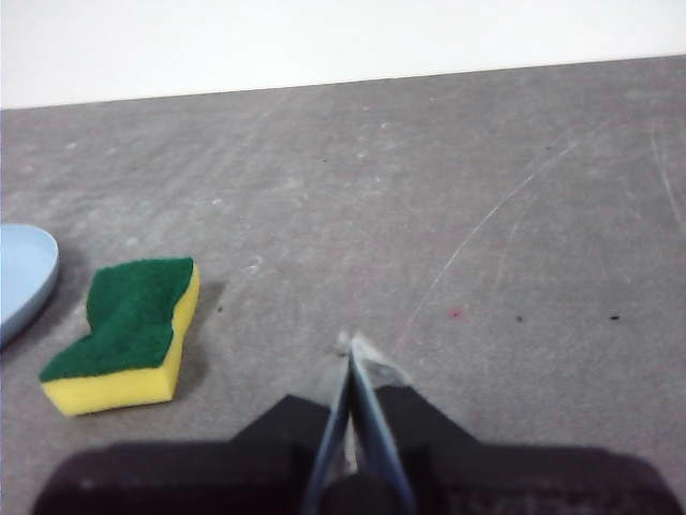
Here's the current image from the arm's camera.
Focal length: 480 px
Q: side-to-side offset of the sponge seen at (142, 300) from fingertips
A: 0.128 meters left
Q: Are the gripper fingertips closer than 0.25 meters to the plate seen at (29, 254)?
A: No
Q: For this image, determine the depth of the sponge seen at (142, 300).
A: 0.297 meters
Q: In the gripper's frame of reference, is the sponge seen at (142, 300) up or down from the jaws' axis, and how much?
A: 0.061 meters down
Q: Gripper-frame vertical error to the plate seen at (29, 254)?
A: 0.072 meters down
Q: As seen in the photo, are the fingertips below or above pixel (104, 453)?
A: Above
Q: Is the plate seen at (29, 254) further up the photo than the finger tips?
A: Yes
